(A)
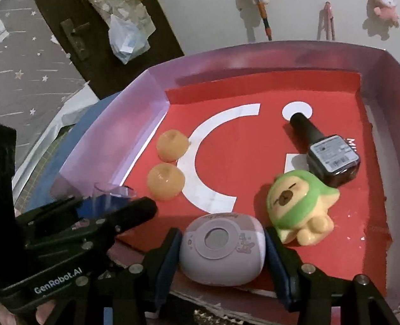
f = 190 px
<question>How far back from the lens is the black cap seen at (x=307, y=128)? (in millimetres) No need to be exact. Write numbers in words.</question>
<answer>one hundred forty-four millimetres</answer>
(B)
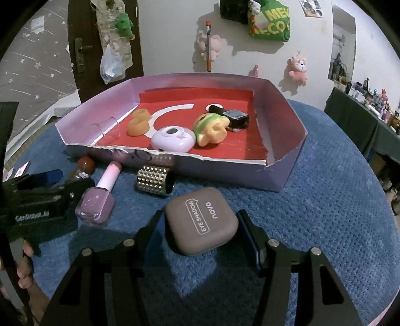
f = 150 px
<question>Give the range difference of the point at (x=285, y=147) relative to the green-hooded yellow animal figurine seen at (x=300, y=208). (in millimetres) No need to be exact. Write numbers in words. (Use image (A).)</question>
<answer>sixty-nine millimetres</answer>
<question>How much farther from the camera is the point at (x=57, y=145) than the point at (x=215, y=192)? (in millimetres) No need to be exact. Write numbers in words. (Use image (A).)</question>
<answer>four hundred seventy-seven millimetres</answer>
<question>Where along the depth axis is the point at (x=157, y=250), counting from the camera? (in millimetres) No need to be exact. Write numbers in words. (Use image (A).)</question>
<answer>ninety millimetres</answer>
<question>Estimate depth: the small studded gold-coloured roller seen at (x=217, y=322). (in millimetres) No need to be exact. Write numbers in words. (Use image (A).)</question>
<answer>seventy-nine millimetres</answer>
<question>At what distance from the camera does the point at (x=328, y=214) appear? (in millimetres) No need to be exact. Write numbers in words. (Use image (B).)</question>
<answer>one hundred fifteen millimetres</answer>
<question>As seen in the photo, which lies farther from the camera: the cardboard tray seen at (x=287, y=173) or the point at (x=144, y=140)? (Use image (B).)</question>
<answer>the point at (x=144, y=140)</answer>
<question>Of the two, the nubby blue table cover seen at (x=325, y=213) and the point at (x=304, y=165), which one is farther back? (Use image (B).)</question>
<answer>the point at (x=304, y=165)</answer>
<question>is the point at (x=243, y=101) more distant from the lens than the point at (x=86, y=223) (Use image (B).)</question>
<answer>yes</answer>
